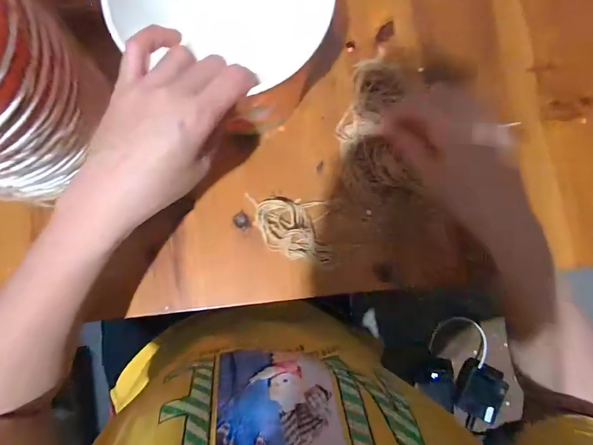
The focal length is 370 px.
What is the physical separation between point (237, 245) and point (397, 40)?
289 mm

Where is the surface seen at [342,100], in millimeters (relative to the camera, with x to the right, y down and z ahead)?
(52, -137, 414)

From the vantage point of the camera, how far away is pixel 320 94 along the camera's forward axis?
0.406 metres

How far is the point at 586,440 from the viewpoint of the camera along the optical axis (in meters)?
0.273

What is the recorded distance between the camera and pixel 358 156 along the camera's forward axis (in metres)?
0.378

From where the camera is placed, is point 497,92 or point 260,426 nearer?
point 260,426

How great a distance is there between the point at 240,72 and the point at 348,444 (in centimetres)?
26.0

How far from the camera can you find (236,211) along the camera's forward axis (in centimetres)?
38.7

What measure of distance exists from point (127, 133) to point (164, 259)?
18.1 centimetres

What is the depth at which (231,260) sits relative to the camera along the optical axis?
38.2cm

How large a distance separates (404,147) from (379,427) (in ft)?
0.831

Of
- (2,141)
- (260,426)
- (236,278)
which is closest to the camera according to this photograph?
(260,426)

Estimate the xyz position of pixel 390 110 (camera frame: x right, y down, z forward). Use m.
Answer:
(0.097, -0.116, 0.381)

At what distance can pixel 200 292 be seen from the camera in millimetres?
373

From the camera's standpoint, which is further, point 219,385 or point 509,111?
point 509,111

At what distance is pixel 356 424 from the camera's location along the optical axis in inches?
9.68

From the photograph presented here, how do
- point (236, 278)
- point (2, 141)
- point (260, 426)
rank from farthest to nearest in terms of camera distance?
point (236, 278) → point (2, 141) → point (260, 426)

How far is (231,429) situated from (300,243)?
0.621 ft

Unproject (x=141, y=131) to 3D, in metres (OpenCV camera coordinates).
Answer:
(-0.100, -0.058, 0.235)

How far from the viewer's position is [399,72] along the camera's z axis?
39.5cm

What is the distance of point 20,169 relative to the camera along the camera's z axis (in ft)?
1.027

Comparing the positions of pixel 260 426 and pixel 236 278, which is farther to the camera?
pixel 236 278

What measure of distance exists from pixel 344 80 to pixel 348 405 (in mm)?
324
